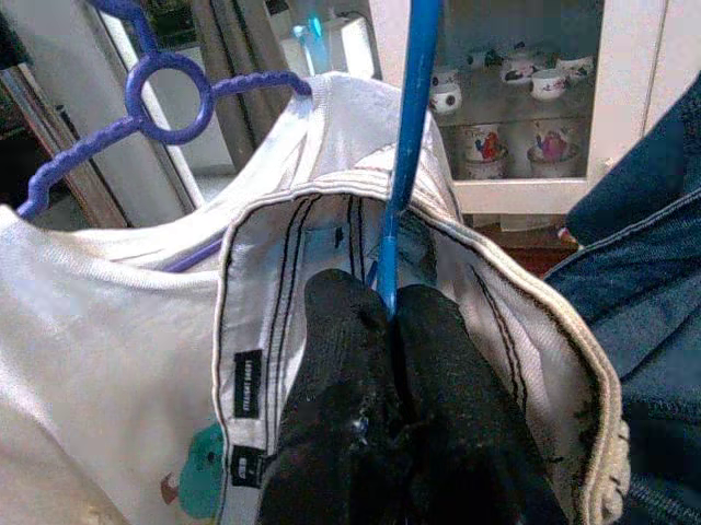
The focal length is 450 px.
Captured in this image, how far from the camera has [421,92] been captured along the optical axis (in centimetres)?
7.3

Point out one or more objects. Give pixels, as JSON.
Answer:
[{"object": "blue hanger", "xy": [409, 153]}]

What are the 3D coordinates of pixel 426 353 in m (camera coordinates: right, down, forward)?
(0.012, 0.015, 0.068)

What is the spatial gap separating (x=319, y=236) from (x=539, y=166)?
0.722 m

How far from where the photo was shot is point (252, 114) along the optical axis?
1.034 m

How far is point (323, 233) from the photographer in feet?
0.441

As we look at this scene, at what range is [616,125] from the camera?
1.959 feet

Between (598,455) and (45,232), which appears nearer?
(598,455)

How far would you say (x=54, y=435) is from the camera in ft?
0.695

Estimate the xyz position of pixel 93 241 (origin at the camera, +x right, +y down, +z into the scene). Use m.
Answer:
(-0.126, -0.008, 0.214)

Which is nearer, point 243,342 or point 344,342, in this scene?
point 344,342

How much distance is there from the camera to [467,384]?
6.3 centimetres

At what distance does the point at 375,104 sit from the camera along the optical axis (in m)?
0.269

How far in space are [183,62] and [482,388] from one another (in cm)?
22.2

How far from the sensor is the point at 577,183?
70.4cm

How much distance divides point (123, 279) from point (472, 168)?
26.73 inches

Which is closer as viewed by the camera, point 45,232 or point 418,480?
point 418,480

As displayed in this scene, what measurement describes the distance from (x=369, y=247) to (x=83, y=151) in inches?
5.58
